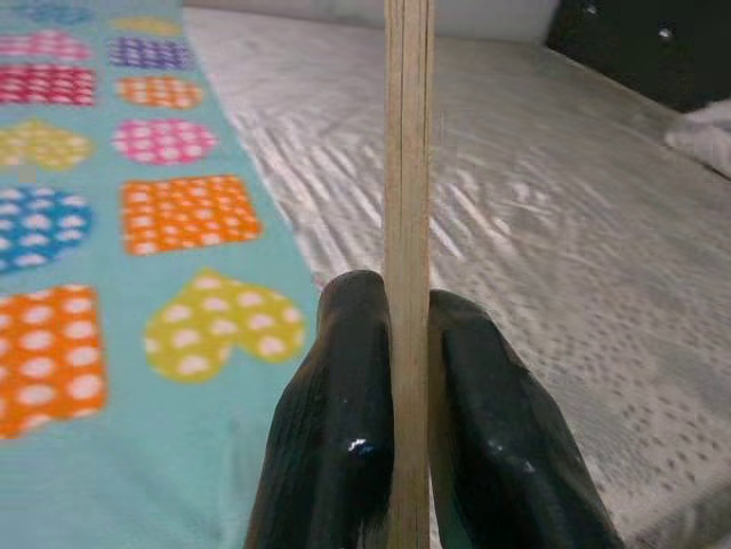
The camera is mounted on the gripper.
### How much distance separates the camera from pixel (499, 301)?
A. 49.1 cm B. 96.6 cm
A

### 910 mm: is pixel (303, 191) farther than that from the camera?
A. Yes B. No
B

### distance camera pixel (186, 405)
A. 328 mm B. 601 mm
A

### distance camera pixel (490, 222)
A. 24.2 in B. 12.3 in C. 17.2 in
A

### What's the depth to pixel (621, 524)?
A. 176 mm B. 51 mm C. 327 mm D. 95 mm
C

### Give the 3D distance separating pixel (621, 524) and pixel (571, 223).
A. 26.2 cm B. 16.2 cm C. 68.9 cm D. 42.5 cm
D

